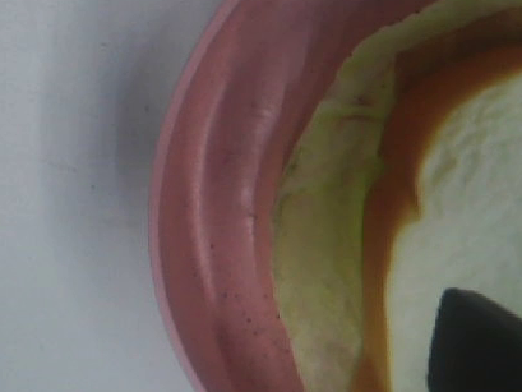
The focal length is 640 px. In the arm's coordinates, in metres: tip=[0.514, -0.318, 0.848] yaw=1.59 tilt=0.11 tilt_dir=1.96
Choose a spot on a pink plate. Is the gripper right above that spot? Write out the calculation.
Pink plate: at (213, 210)
Spot straight below the gripper: (168, 186)
Gap right in the image ≈ 0.016 m
Gap up in the image ≈ -0.011 m
Image right, in the arm's axes = (cos(yaw), sin(yaw)) = (cos(1.59), sin(1.59)) = (-0.019, 1.000)
Image up, in the arm's axes = (-sin(yaw), cos(yaw)) = (-1.000, -0.019)
Move = gap right × image right + gap up × image up = 0.016 × (-0.019, 1.000) + (-0.011) × (-1.000, -0.019) = (0.011, 0.016) m
Goal = tip + move = (0.514, -0.318) + (0.011, 0.016) = (0.525, -0.302) m
Distance to move = √(0.011² + 0.016²) = 0.019 m
Lined up (within 0.02 m)? 0.019 < 0.02, so yes
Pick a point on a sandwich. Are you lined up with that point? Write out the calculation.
Sandwich: at (507, 183)
Spot straight below the gripper: (168, 186)
Gap right in the image ≈ 0.087 m
Gap up in the image ≈ 0.011 m
Image right, in the arm's axes = (cos(yaw), sin(yaw)) = (cos(1.59), sin(1.59)) = (-0.019, 1.000)
Image up, in the arm's axes = (-sin(yaw), cos(yaw)) = (-1.000, -0.019)
Move = gap right × image right + gap up × image up = 0.087 × (-0.019, 1.000) + 0.011 × (-1.000, -0.019) = (-0.013, 0.087) m
Goal = tip + move = (0.514, -0.318) + (-0.013, 0.087) = (0.501, -0.231) m
Distance to move = √((-0.013)² + 0.087²) = 0.088 m
Lined up (within 0.02 m)? 0.088 ≥ 0.02, so no
